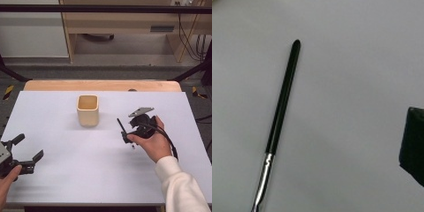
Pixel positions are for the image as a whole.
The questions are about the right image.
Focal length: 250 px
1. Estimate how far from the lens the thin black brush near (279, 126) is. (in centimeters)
18.0 cm
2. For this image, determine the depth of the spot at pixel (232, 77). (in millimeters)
188 mm
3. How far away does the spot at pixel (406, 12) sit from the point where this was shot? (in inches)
10.5 in
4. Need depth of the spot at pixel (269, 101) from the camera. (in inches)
7.4 in
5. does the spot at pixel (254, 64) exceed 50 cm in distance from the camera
no
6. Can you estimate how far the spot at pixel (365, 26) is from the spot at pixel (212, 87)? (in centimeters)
15.2 cm
